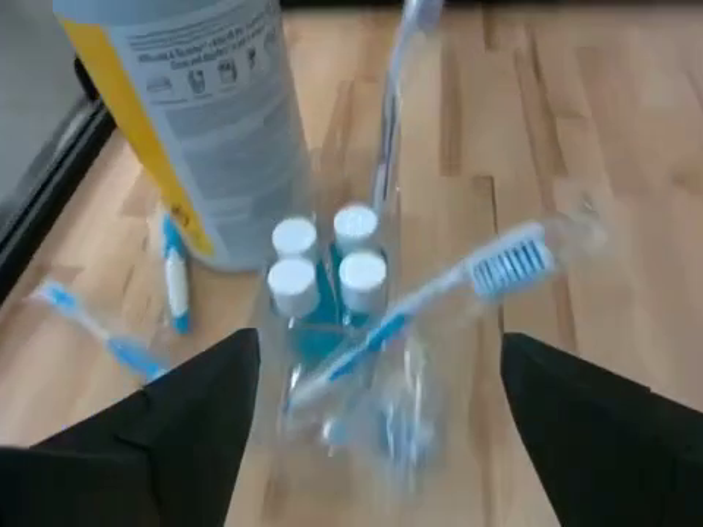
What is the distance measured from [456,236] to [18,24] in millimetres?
3044

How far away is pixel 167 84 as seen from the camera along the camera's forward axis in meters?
0.205

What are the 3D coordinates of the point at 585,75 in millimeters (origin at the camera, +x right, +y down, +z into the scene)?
(220, -178, 452)

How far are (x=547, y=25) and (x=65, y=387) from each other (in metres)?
0.554

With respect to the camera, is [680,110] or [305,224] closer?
[305,224]

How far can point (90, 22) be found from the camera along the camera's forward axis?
191mm

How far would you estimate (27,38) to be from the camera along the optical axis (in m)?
2.343

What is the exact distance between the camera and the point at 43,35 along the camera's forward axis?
234.3 cm

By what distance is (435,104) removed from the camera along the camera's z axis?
44.2 cm

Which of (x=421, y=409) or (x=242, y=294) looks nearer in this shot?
(x=421, y=409)

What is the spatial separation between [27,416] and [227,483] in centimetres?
26.9

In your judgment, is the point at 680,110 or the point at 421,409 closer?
the point at 421,409

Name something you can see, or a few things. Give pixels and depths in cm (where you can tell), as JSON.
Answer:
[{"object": "small clear holder", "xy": [349, 365]}, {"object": "teal tubes", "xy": [361, 275], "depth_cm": 21.6}, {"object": "blue-and-white toothbrush", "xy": [510, 265]}]

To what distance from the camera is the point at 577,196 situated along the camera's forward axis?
0.361 metres

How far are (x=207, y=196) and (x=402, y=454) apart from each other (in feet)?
0.584

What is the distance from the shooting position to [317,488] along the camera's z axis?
0.819 feet

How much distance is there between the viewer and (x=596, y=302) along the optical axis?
1.006 feet

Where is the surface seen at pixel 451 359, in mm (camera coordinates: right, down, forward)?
(61, 58, 289)
